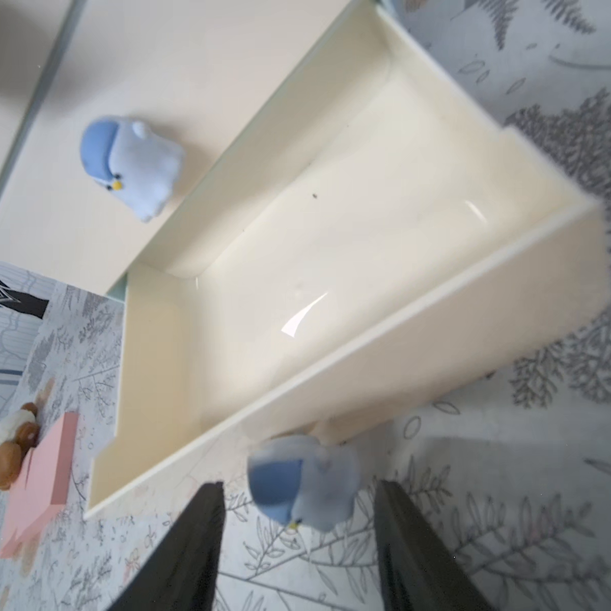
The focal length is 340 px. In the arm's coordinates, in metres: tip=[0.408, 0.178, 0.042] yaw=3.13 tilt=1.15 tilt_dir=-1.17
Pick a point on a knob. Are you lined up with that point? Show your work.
Knob: at (304, 481)
Going straight down, the gripper lands at: (301, 501)
Gap right in the image ~ 0.007 m
Gap up in the image ~ 0.004 m
Image right, in the arm's axes = (cos(yaw), sin(yaw)) = (cos(3.13), sin(3.13)) = (-1.000, 0.012)
Image up, in the arm's axes = (-sin(yaw), cos(yaw)) = (-0.012, -1.000)
Move = gap right * image right + gap up * image up = 0.007 * (-1.000, 0.012) + 0.004 * (-0.012, -1.000) = (-0.007, -0.004) m
New position = tip + move = (0.408, 0.178) + (-0.007, -0.004) = (0.401, 0.174) m
Distance to move = sqrt((-0.007)**2 + (-0.004)**2) = 0.008 m
Lined up (within 0.02 m)? 0.008 < 0.02, so yes
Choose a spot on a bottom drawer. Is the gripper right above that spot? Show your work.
Bottom drawer: at (317, 248)
Going straight down, the gripper lands at: (301, 501)
Gap right in the image ~ -0.004 m
Gap up in the image ~ 0.095 m
Image right, in the arm's axes = (cos(yaw), sin(yaw)) = (cos(3.13), sin(3.13)) = (-1.000, 0.012)
Image up, in the arm's axes = (-sin(yaw), cos(yaw)) = (-0.012, -1.000)
Move = gap right * image right + gap up * image up = -0.004 * (-1.000, 0.012) + 0.095 * (-0.012, -1.000) = (0.003, -0.095) m
New position = tip + move = (0.408, 0.178) + (0.003, -0.095) = (0.411, 0.083) m
Distance to move = sqrt(0.003**2 + (-0.095)**2) = 0.095 m
Lined up (within 0.02 m)? 0.095 >= 0.02, so no
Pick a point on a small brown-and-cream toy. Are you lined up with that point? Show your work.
Small brown-and-cream toy: at (8, 447)
Going straight down, the gripper lands at: (301, 501)
Gap right in the image ~ -0.423 m
Gap up in the image ~ 0.057 m
Image right, in the arm's axes = (cos(yaw), sin(yaw)) = (cos(3.13), sin(3.13)) = (-1.000, 0.012)
Image up, in the arm's axes = (-sin(yaw), cos(yaw)) = (-0.012, -1.000)
Move = gap right * image right + gap up * image up = -0.423 * (-1.000, 0.012) + 0.057 * (-0.012, -1.000) = (0.422, -0.062) m
New position = tip + move = (0.408, 0.178) + (0.422, -0.062) = (0.830, 0.116) m
Distance to move = sqrt(0.422**2 + (-0.062)**2) = 0.427 m
Lined up (within 0.02 m)? 0.427 >= 0.02, so no
